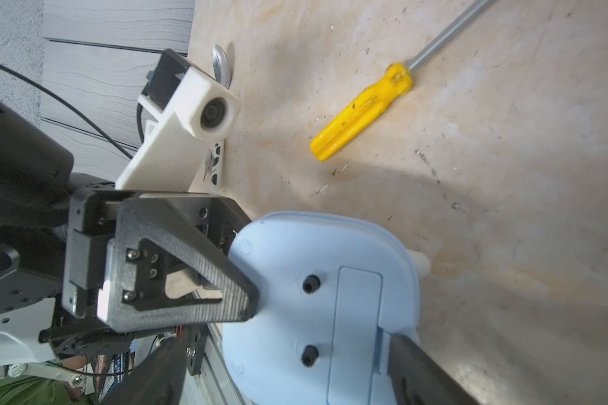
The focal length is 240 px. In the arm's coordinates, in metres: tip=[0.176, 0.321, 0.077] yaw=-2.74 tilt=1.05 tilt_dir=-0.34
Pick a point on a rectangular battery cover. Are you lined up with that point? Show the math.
Rectangular battery cover: at (356, 309)
Where the gripper would land if lowered straight down: (311, 333)
Error right in the picture ≈ 0.017 m
Error up in the picture ≈ 0.010 m
Picture right, in the arm's axes = (cos(yaw), sin(yaw)) = (cos(-2.74), sin(-2.74)) = (-0.920, -0.391)
Picture up, in the arm's axes = (-sin(yaw), cos(yaw)) = (0.391, -0.920)
Move = error right * picture right + error up * picture up = 0.017 * (-0.920, -0.391) + 0.010 * (0.391, -0.920) = (-0.012, -0.016) m
New position = tip + move = (0.176, 0.321) + (-0.012, -0.016) = (0.164, 0.305) m
Length of the move = sqrt((-0.012)^2 + (-0.016)^2) = 0.02000 m
Lined up (within 0.02 m)? 0.02000 >= 0.02, so no
